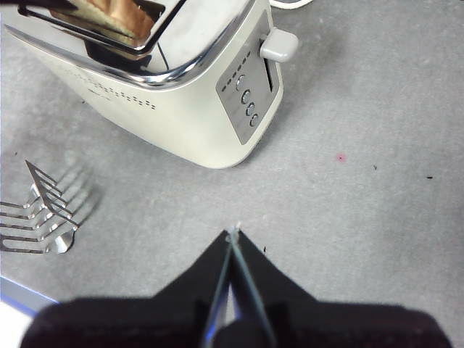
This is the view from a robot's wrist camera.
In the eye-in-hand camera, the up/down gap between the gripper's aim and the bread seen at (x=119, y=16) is 3.6 inches up.
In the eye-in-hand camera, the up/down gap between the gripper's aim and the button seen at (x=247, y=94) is 1.2 inches up.
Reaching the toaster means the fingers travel 1.2 inches left, 1.7 inches up and 5.5 inches forward.
